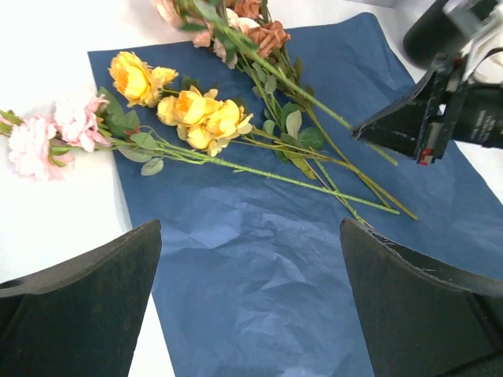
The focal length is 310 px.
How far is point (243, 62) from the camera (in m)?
0.459
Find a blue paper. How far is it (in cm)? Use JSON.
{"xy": [254, 298], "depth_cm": 36.3}
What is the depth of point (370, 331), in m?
0.112
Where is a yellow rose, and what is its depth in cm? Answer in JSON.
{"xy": [138, 82], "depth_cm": 35.1}
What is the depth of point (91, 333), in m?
0.086
